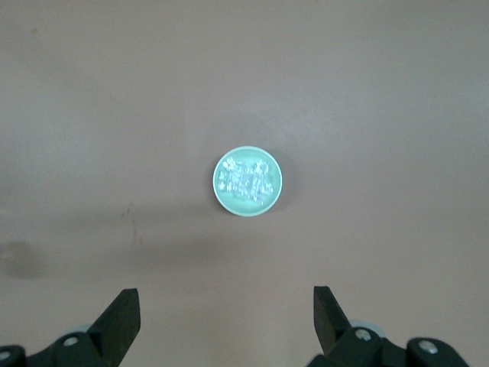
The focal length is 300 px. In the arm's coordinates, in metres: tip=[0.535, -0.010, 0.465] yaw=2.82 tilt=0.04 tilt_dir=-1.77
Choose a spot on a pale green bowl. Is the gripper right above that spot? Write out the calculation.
Pale green bowl: at (241, 206)
Spot straight below the gripper: (239, 197)
Gap right in the image ≈ 0.004 m
Gap up in the image ≈ -0.018 m
Image right, in the arm's axes = (cos(yaw), sin(yaw)) = (cos(2.82), sin(2.82)) = (-0.949, 0.316)
Image up, in the arm's axes = (-sin(yaw), cos(yaw)) = (-0.316, -0.949)
Move = gap right × image right + gap up × image up = 0.004 × (-0.949, 0.316) + (-0.018) × (-0.316, -0.949) = (0.002, 0.018) m
New position = tip + move = (0.535, -0.010) + (0.002, 0.018) = (0.537, 0.008) m
Distance to move = √(0.002² + 0.018²) = 0.018 m
Lined up (within 0.02 m)? 0.018 < 0.02, so yes
